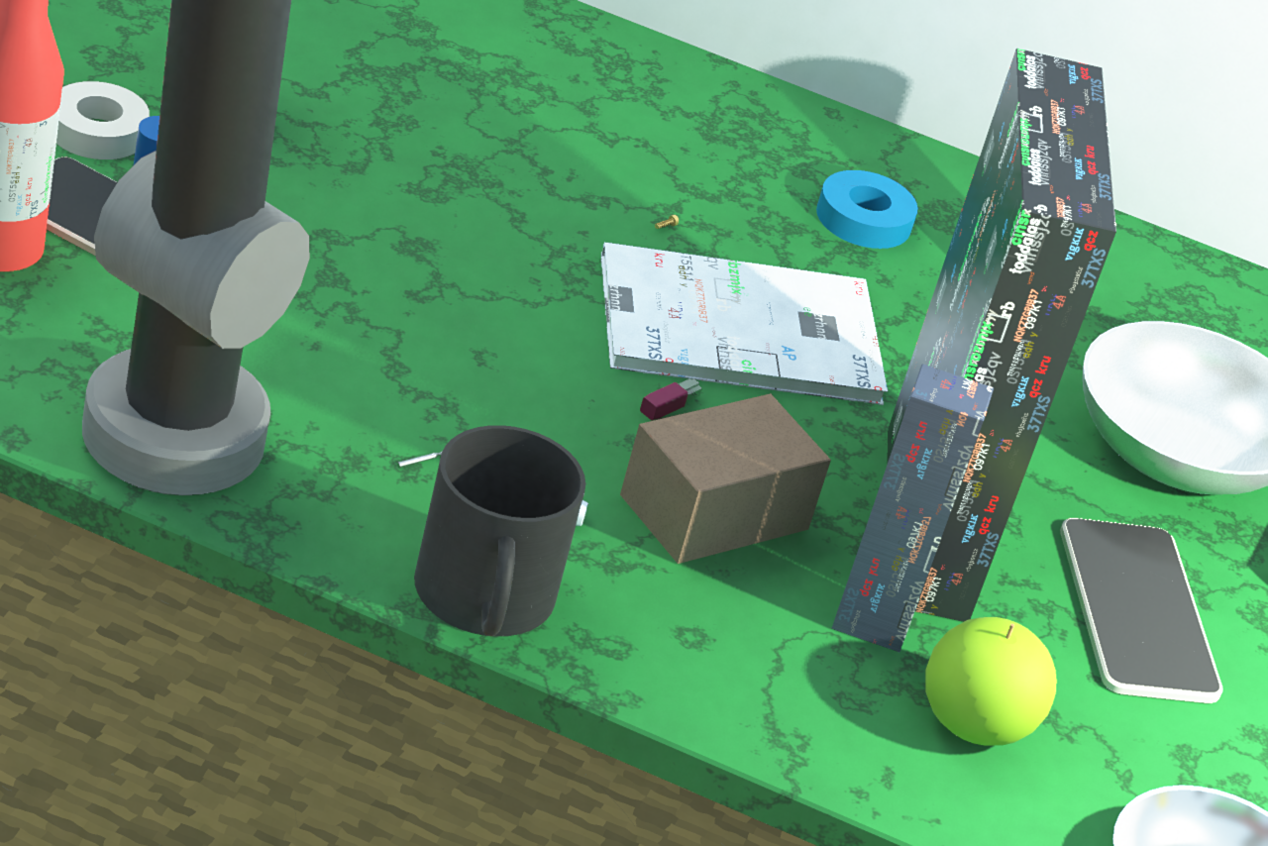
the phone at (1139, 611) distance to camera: 1.92 m
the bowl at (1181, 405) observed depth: 2.12 m
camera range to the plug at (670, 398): 1.98 m
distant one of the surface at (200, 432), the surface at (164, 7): The surface at (164, 7)
